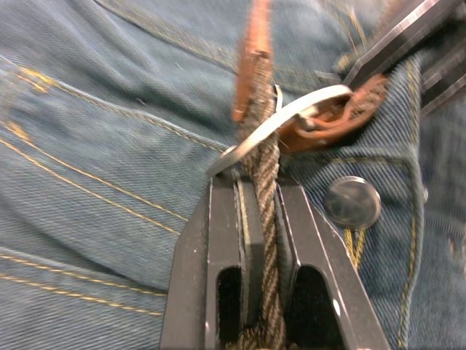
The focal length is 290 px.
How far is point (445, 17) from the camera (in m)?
0.082
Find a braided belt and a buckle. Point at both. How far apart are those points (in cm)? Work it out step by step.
Braided belt: at (269, 247), depth ≈ 6.4 cm
Buckle: at (297, 106), depth ≈ 7.5 cm
Offset in the image plane ≈ 3.5 cm
Depth offset = 7.5 - 6.4 = 1.1 cm
Distance = sqrt(offset in the image plane^2 + depth offset^2) = sqrt(3.5^2 + 1.1^2) = 3.7 cm
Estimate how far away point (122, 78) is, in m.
0.132
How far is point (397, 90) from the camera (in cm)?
8.5
